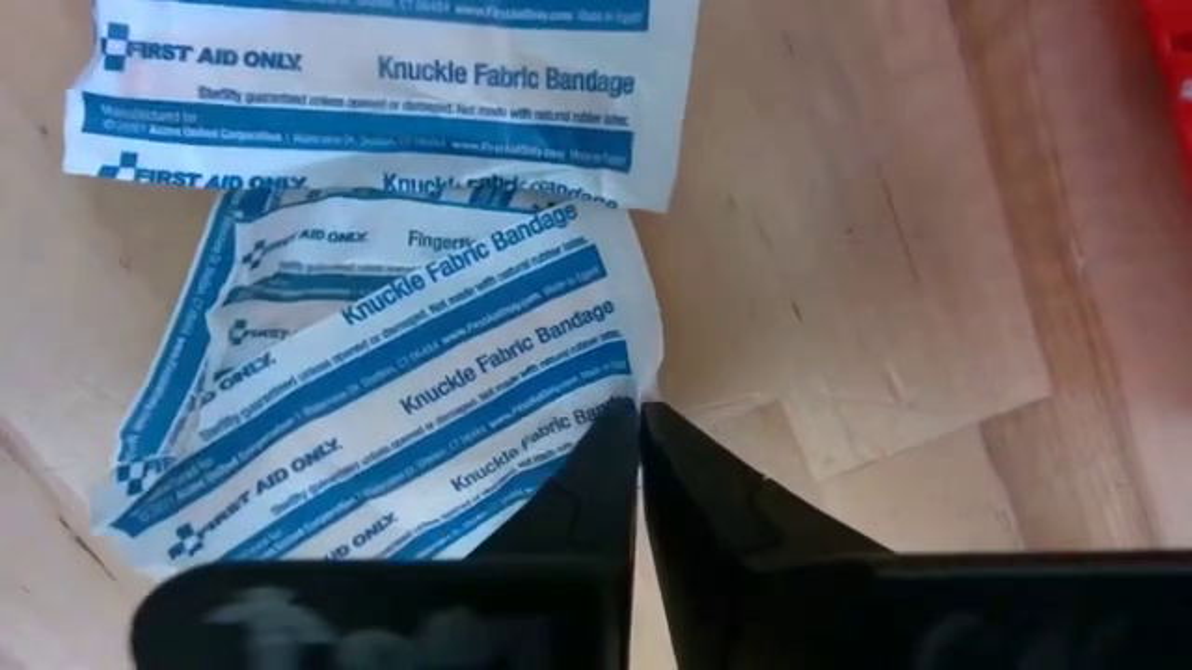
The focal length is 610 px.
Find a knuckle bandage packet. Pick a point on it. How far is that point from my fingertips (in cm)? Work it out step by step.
Where the fingertips would meet: pixel (651, 438), depth ≈ 10.9 cm
Knuckle bandage packet: pixel (412, 335), depth ≈ 10.4 cm
Forward = object depth − fingertip depth = 10.4 − 10.9 = -0.5 cm
Right of the fingertips ≈ -4.2 cm
Down from the fingertips ≈ -1.8 cm
Total distance = √(forward² + right² + down²) = √((-0.5)² + (-4.2)² + (-1.8)²) = 4.6 cm
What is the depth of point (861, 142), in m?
0.093
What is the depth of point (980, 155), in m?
0.093
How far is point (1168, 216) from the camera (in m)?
0.095
